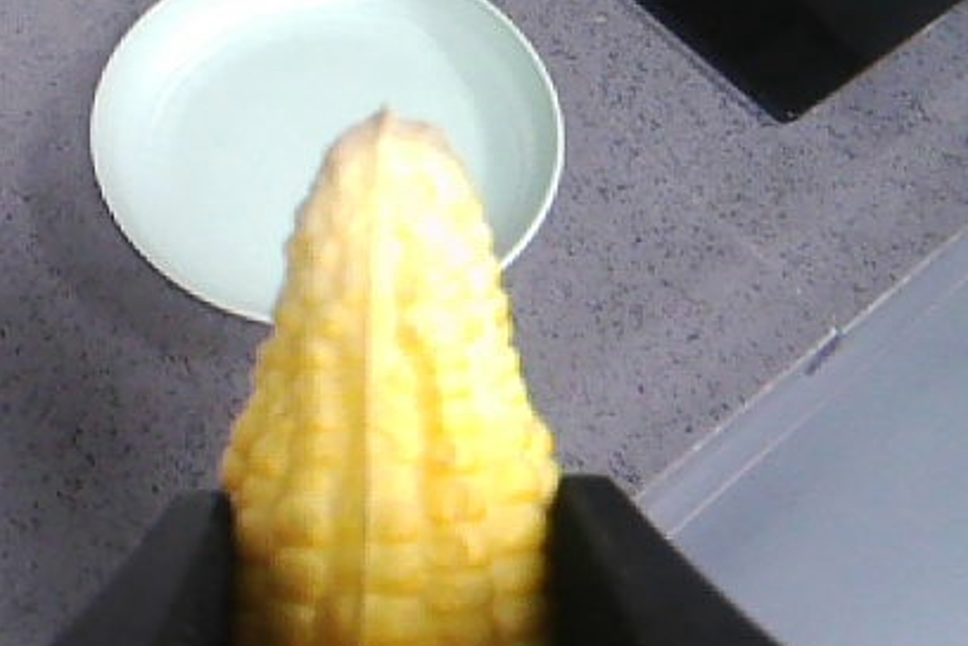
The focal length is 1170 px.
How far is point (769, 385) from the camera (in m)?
0.473
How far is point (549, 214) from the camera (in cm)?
50.5
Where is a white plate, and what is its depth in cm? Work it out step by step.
Location: (224, 93)
Opposite edges: (97, 177), (545, 69)
Span in the image = √((545 - 97)² + (177 - 69)²) = 461 px
Physical span ≈ 19.5 cm
Distance from the camera = focal length × physical span / span in the image = 1170 × 19.5 / 461 = 49.5 cm
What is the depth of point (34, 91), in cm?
52.3
